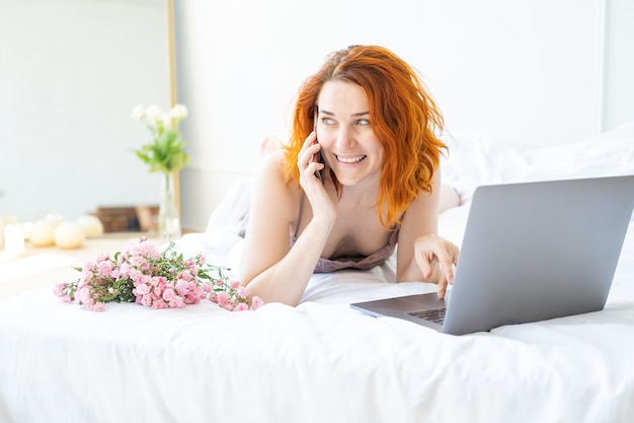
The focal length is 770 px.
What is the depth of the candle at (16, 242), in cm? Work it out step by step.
Edges: (13, 223), (15, 257)
Physical size ≈ 18.6 cm
Size in the image = sqrt((15 - 13)^2 + (257 - 223)^2) = 34 px
Depth = focal length * physical size / size in the image = 770 * 18.6 / 34 = 421.2 cm
